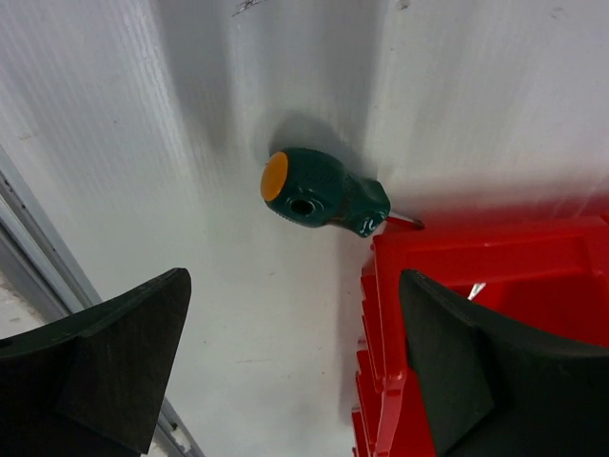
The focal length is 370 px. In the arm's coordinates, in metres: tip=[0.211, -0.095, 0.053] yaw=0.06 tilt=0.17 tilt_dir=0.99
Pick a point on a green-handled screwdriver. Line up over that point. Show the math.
Green-handled screwdriver: pixel (307, 186)
Spot straight below the gripper: (284, 192)
Error right in the image ~ 0.009 m
Error up in the image ~ 0.024 m
Image right, in the arm's axes = (cos(yaw), sin(yaw)) = (cos(0.06), sin(0.06)) = (0.998, 0.060)
Image up, in the arm's axes = (-sin(yaw), cos(yaw)) = (-0.060, 0.998)
Move = error right * image right + error up * image up = 0.009 * (0.998, 0.060) + 0.024 * (-0.060, 0.998) = (0.008, 0.024) m
New position = tip + move = (0.211, -0.095) + (0.008, 0.024) = (0.219, -0.071) m
Length of the move = sqrt(0.008**2 + 0.024**2) = 0.025 m
Lined up before moving (within 0.02 m)? 0.025 >= 0.02, so no
